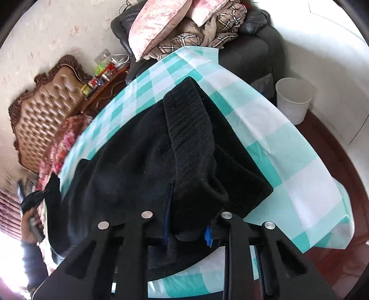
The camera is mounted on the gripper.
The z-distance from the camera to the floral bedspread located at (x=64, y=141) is 914mm.
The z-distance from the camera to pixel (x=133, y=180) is 185mm.
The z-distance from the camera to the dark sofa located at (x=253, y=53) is 510mm.
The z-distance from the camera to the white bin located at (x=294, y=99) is 656mm.
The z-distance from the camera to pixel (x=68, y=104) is 1127mm.
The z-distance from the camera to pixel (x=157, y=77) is 363mm.
